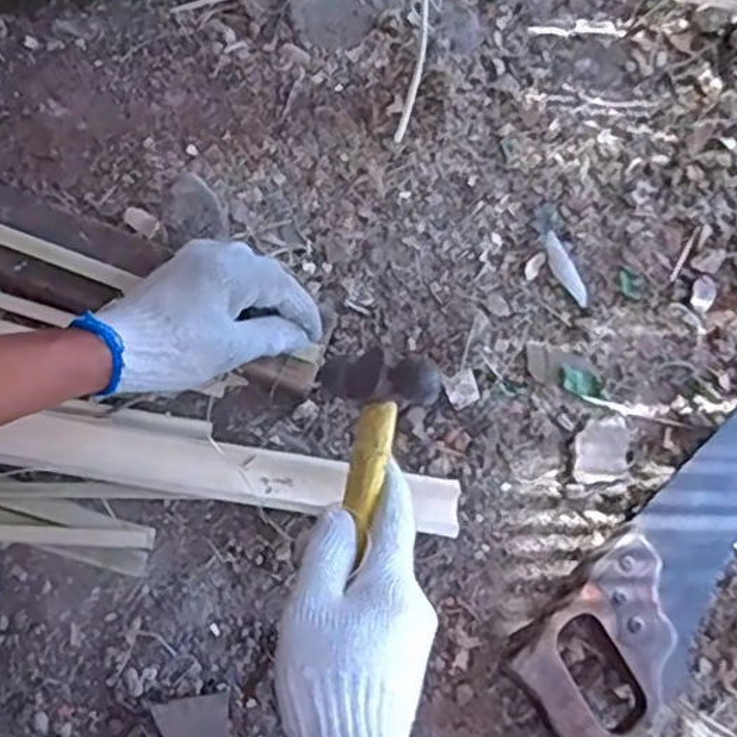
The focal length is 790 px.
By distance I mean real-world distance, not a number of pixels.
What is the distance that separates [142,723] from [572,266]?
46.5cm

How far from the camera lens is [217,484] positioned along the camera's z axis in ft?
1.842

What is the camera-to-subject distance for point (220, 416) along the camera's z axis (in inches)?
23.07

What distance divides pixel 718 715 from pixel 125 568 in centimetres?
42.5

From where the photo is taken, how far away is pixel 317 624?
41.2 cm

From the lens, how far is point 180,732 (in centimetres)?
54.8

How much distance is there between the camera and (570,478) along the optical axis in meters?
0.617

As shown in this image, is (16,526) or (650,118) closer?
(16,526)

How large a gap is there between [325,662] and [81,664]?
0.244 meters

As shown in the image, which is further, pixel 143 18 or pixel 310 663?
pixel 143 18

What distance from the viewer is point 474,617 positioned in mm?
590

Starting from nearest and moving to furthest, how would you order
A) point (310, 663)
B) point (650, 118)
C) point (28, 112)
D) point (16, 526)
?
1. point (310, 663)
2. point (16, 526)
3. point (28, 112)
4. point (650, 118)

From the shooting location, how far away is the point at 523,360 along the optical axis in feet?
2.072

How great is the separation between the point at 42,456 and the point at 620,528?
1.354 feet

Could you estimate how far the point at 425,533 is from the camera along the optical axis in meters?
0.578

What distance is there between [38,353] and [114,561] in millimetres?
206

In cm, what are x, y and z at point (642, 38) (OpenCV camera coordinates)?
(22.3, -27.8, 70.4)

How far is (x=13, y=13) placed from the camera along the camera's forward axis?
62.0cm

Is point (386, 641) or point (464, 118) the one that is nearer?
point (386, 641)

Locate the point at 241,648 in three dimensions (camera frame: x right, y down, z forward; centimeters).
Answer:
(-9.4, 20.0, 56.8)

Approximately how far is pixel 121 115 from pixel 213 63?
3.52 inches

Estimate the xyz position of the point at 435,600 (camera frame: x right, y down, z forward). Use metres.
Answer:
(0.043, 0.165, 0.589)

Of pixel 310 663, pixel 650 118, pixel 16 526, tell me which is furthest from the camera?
pixel 650 118
